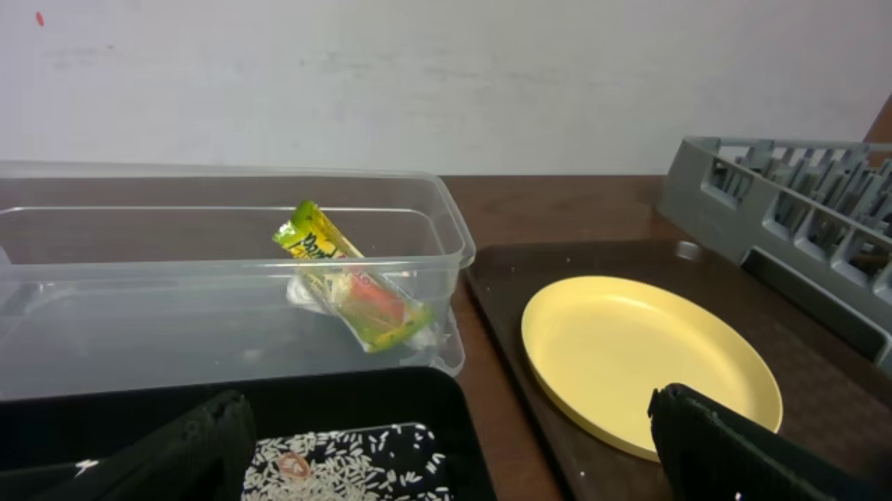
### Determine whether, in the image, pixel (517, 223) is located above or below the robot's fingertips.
above

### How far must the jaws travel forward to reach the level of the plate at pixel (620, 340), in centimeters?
about 22.9 centimeters

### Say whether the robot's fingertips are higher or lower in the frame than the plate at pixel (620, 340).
lower

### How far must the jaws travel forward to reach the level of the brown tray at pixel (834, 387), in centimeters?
about 19.9 centimeters

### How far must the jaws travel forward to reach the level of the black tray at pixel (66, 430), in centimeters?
about 9.4 centimeters

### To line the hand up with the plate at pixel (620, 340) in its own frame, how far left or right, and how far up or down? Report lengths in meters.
right 0.140 meters; down 0.155 meters

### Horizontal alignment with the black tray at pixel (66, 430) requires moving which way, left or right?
left

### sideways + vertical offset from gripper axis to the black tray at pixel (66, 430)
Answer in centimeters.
left 19.5 centimeters; down 11.1 centimeters

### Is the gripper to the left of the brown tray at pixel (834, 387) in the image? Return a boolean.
true

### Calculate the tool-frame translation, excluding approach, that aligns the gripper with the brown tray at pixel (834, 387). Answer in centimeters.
right 30.2 centimeters; down 17.9 centimeters

